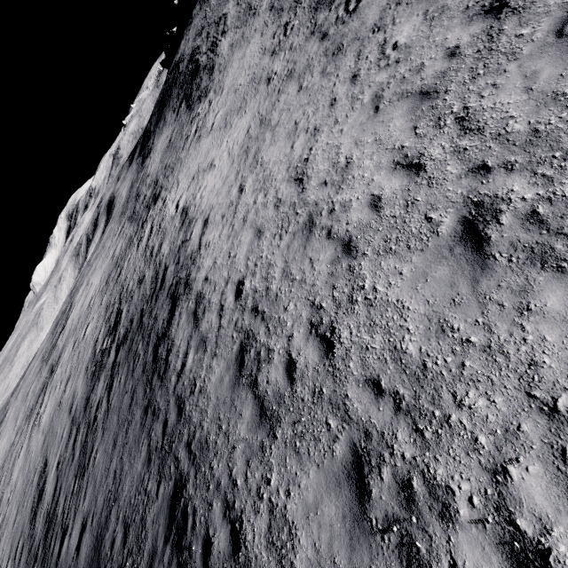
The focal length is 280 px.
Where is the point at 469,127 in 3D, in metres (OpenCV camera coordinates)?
(3.56, -3.00, 5.43)

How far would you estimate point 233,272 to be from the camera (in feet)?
32.3

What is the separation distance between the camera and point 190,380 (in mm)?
9078

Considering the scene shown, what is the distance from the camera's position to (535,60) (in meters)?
5.04

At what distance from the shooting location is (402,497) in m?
3.74

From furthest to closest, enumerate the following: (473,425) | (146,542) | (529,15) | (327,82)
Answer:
(327,82) > (146,542) > (529,15) > (473,425)

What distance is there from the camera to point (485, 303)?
3980mm

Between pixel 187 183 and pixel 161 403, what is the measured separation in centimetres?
1652

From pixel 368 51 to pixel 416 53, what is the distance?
2.74 metres

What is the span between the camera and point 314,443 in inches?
197

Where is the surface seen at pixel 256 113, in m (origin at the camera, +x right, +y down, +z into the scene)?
(-1.54, -9.71, 16.14)

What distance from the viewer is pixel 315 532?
439 centimetres

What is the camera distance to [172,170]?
27.9 m

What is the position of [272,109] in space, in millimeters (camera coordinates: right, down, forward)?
(-563, -8856, 14422)

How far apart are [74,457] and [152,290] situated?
1006cm

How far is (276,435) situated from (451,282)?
4.31 metres

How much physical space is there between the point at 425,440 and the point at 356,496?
1359 mm

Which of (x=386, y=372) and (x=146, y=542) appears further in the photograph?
(x=146, y=542)

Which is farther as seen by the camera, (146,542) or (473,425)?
(146,542)

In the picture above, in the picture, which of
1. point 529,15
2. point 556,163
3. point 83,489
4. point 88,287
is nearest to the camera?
point 556,163

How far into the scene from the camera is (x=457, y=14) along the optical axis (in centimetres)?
717

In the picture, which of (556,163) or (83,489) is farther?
(83,489)

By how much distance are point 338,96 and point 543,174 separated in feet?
25.5
